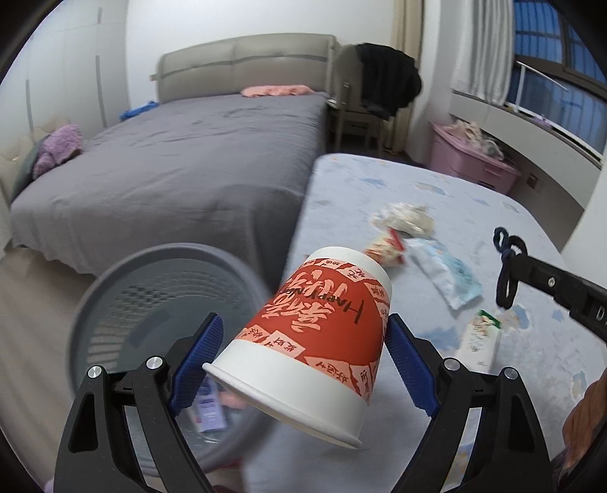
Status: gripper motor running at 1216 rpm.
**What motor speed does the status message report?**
The status message reports a motor speed of 1216 rpm.

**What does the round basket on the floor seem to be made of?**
The round basket seems to be made of plastic.

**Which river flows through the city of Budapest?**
The Danube flows through Budapest.

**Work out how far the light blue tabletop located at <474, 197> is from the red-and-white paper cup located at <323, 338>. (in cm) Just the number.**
60.4

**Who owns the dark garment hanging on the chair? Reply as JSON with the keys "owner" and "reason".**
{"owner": null, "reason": "The photo does not show who the garment belongs to."}

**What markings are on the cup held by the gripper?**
It has a broad red band printed with lettering.

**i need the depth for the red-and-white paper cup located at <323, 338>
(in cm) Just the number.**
7.6

